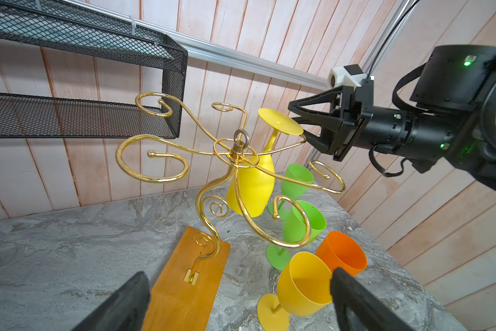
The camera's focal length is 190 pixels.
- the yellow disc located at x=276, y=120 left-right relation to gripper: right
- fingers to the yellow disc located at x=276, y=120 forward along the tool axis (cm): 21.7
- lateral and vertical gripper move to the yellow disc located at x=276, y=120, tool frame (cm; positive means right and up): 5.5, 2.6
